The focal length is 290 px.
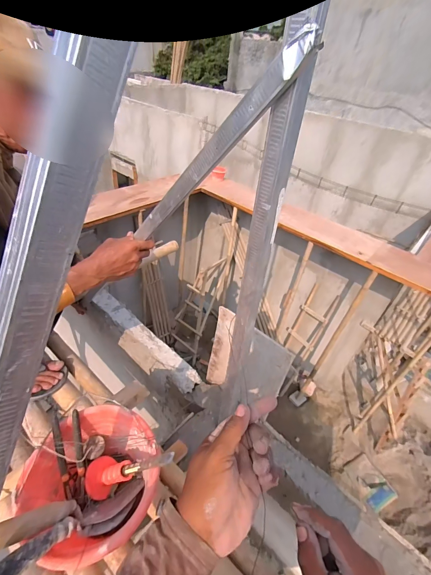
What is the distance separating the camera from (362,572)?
10.48 inches

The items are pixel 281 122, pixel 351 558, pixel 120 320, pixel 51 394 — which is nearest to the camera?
pixel 351 558

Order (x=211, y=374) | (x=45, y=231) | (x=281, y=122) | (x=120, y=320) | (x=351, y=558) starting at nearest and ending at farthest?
(x=45, y=231), (x=351, y=558), (x=281, y=122), (x=211, y=374), (x=120, y=320)

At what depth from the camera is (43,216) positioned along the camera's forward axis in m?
0.173

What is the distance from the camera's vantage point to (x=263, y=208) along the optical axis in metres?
0.419

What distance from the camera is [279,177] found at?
0.392m

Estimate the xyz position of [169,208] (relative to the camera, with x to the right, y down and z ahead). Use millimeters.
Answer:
(-87, -152, 554)

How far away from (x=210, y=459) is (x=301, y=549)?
13.1cm

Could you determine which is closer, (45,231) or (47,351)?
(45,231)

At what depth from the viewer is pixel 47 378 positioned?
0.775 meters

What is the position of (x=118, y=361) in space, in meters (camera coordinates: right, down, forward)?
(-0.429, 0.329, 1.288)

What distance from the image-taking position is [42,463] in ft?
1.807

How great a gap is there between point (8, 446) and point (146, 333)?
84.9 cm

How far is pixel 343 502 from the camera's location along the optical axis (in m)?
0.739

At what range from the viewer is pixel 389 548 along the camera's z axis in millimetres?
684

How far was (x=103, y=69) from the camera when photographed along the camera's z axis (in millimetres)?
159

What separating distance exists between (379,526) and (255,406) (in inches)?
26.50

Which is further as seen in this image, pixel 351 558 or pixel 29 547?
pixel 29 547

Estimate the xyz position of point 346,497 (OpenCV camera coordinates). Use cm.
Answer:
(33.9, 54.5, 75.1)

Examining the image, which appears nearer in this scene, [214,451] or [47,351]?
[214,451]

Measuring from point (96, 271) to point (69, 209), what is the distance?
448mm

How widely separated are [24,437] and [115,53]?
84.4 cm

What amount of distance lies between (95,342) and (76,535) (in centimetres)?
98.1
